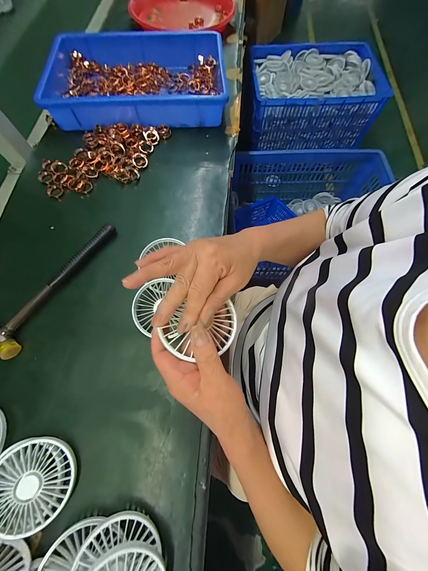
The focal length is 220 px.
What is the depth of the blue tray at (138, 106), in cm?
46.7
